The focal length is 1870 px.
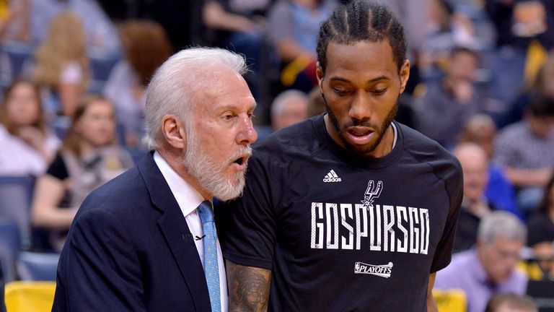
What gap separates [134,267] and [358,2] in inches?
40.2

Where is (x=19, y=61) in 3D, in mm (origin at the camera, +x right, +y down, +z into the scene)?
(-2235, -816, 16234)

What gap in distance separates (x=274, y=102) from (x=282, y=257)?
936 cm

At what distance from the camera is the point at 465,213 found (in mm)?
12680

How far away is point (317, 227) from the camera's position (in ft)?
17.5

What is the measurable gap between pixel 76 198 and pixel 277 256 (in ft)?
20.6

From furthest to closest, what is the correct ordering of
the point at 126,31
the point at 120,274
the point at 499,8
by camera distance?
1. the point at 499,8
2. the point at 126,31
3. the point at 120,274

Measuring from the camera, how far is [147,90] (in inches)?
224

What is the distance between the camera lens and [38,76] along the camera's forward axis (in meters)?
15.4

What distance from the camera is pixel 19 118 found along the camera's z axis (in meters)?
13.4

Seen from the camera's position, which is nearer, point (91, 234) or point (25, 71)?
point (91, 234)

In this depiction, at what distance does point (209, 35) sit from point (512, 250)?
649cm

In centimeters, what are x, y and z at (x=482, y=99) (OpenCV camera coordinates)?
(196, -54, 1789)

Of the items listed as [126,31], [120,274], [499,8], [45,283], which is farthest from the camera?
[499,8]

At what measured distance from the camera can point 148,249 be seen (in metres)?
5.29

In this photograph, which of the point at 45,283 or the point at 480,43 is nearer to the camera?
the point at 45,283

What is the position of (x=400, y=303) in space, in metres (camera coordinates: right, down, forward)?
(0.36, 0.43, 5.43)

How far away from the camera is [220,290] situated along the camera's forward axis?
5500 mm

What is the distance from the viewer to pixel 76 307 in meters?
5.10

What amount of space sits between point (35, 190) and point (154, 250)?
259 inches

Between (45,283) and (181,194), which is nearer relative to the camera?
(181,194)

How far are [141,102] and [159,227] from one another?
396 inches

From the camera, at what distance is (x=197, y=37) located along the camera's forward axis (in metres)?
16.3
